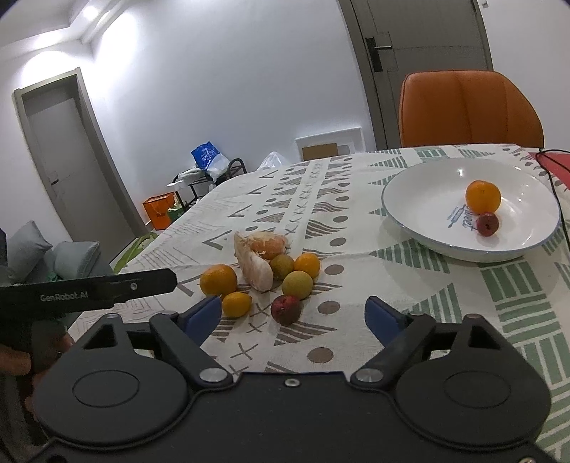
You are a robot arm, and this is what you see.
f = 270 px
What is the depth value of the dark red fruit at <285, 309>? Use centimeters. ~20.9 centimeters
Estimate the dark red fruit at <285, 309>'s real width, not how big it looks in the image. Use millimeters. ~25 millimeters
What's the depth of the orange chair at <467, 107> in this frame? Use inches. ~23.3 inches
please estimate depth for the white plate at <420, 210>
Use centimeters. ~28.4 centimeters
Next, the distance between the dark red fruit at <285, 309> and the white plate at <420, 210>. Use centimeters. ~19.3 centimeters
